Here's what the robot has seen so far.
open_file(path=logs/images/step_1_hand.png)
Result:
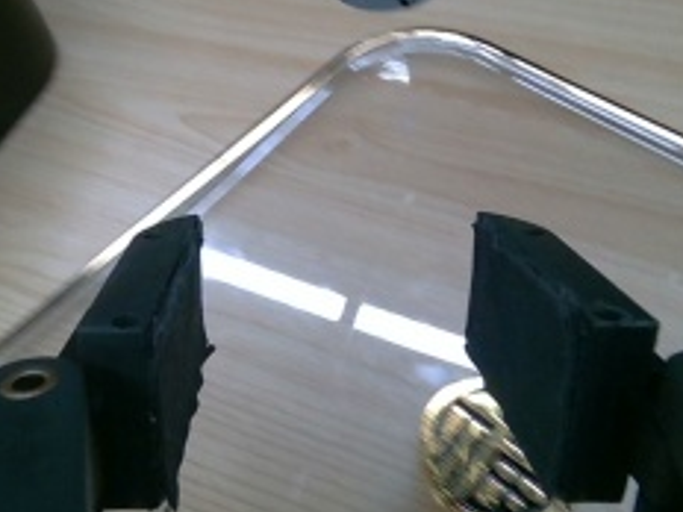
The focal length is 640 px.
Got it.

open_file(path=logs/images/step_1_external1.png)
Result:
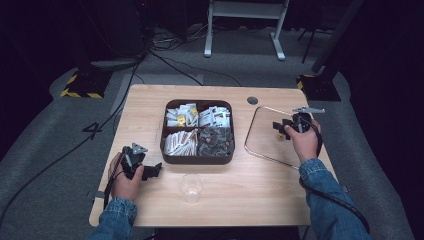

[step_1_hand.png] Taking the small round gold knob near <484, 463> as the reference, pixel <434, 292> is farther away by 2.5 centimeters.
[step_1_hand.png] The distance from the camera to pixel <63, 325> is 19.3 centimeters.
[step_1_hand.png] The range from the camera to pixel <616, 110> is 22.5 centimeters.
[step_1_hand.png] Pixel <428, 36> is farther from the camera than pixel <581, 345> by 17.6 centimeters.
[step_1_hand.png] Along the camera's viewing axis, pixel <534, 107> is 22.8 centimeters out.
